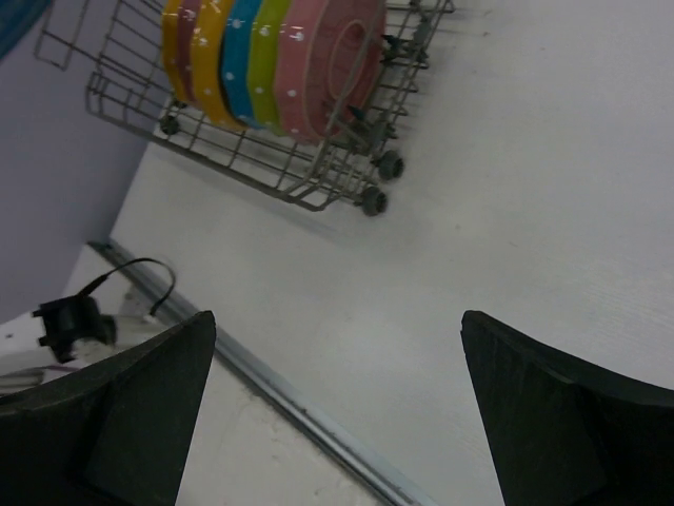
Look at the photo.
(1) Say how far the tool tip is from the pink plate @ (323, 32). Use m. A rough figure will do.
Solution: It measures 0.31 m.
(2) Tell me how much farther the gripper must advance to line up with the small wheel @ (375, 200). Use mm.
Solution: About 286 mm, forward only.
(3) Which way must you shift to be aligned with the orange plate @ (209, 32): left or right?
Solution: Going by the photo, left.
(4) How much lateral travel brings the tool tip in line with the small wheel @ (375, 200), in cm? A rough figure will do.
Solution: Roughly 4 cm to the right for the small wheel @ (375, 200).
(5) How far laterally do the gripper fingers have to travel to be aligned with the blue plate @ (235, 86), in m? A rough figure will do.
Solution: 0.11 m to the left.
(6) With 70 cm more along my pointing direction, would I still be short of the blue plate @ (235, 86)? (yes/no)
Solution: no
